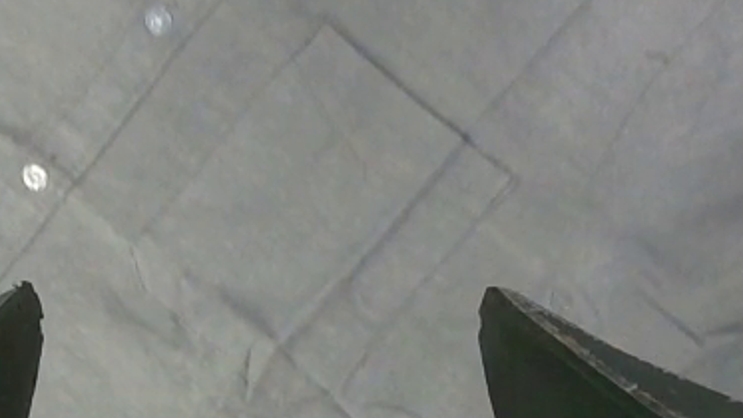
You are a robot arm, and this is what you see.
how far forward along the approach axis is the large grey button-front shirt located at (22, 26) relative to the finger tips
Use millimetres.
~210 mm
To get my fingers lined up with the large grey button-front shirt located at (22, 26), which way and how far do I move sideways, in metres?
left 0.109 m
